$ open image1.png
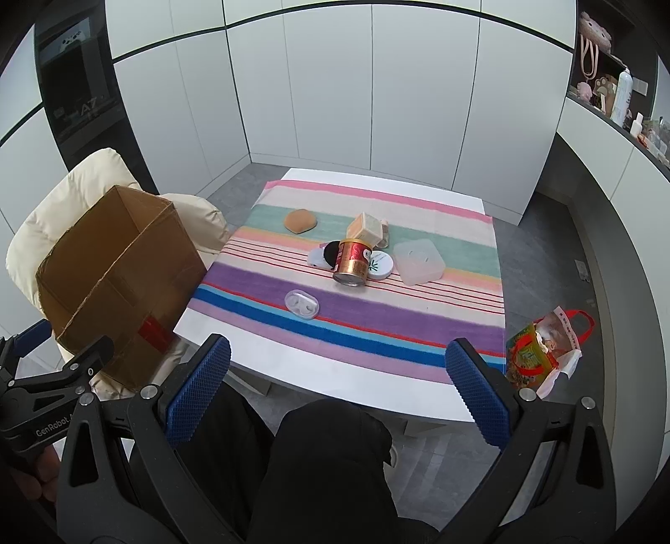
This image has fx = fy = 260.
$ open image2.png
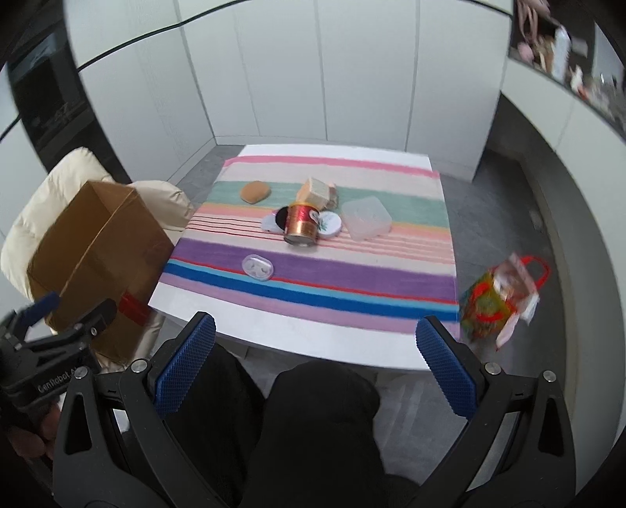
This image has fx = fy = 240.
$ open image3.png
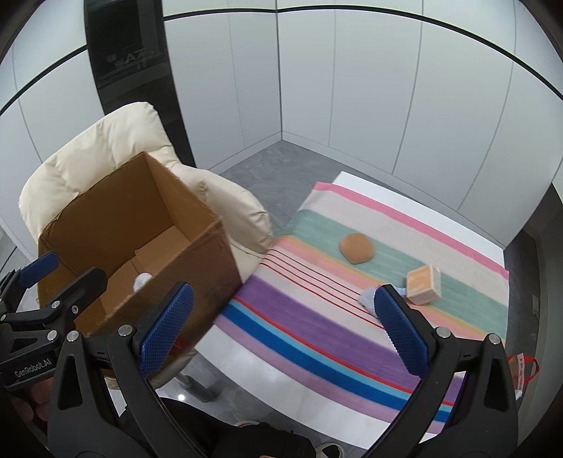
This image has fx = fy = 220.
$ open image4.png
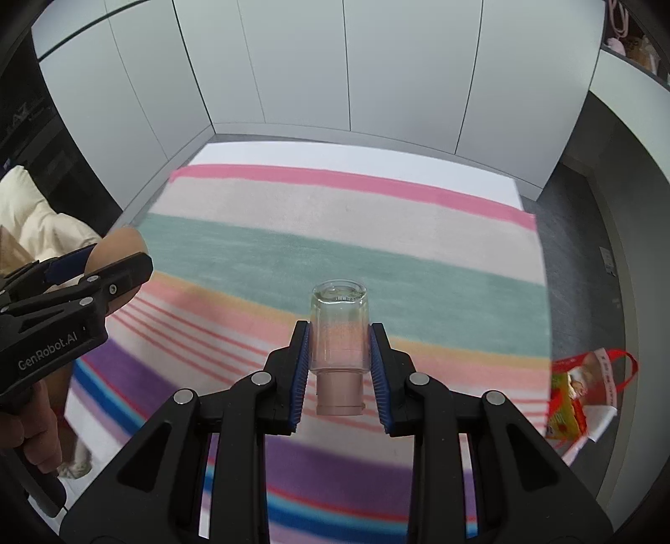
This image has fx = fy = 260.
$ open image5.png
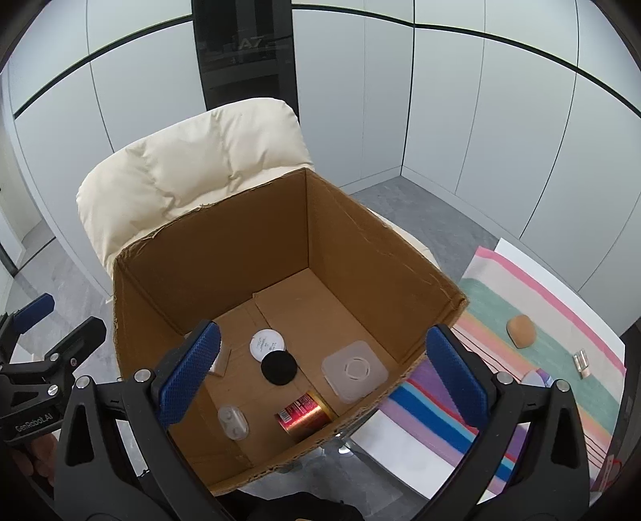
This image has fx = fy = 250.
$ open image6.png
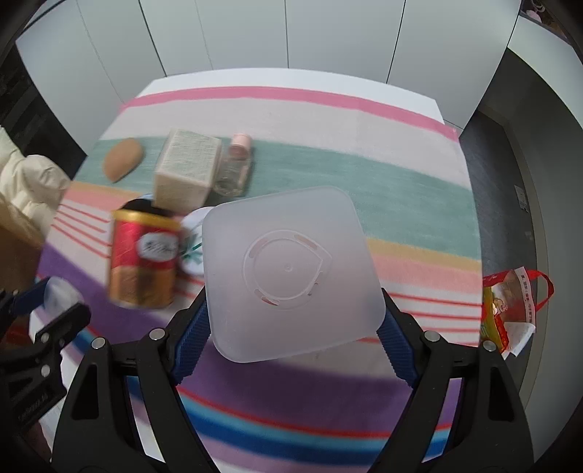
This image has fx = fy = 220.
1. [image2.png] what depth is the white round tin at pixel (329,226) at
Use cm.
43.9 cm.
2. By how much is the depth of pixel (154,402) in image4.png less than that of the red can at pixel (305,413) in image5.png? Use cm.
7.6 cm.
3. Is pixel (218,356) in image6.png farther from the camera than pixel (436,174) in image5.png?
No.
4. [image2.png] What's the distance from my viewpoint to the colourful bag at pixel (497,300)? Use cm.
50.3 cm.
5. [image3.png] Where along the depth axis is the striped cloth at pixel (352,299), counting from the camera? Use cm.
33.2 cm.
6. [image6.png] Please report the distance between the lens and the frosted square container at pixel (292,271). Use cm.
9.8 cm.
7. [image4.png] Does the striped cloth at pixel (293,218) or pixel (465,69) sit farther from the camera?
Pixel (465,69).
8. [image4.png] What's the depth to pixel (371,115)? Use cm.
93.8 cm.
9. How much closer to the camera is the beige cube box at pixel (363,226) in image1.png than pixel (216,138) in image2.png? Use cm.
117.1 cm.
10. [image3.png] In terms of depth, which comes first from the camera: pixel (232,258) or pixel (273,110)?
Pixel (232,258).
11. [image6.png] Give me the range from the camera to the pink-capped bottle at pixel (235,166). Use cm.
18.9 cm.
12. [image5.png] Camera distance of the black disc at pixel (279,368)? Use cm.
34.2 cm.
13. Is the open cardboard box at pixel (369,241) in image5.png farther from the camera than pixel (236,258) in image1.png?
No.
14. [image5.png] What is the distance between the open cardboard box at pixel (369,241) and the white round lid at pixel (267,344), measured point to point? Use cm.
22.0 cm.
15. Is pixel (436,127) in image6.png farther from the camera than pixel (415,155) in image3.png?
No.
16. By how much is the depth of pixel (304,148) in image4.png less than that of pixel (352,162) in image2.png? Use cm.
21.2 cm.
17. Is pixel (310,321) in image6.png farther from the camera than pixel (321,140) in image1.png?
No.
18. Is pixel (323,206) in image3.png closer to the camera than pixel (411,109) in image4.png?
Yes.
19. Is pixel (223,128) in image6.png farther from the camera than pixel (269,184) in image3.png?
No.
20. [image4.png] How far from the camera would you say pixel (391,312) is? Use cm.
22.4 cm.
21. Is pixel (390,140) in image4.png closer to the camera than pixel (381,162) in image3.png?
Yes.
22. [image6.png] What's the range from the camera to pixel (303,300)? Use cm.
9.4 cm.
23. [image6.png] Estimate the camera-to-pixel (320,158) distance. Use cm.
21.0 cm.
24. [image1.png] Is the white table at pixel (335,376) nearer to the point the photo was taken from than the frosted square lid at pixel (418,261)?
Yes.
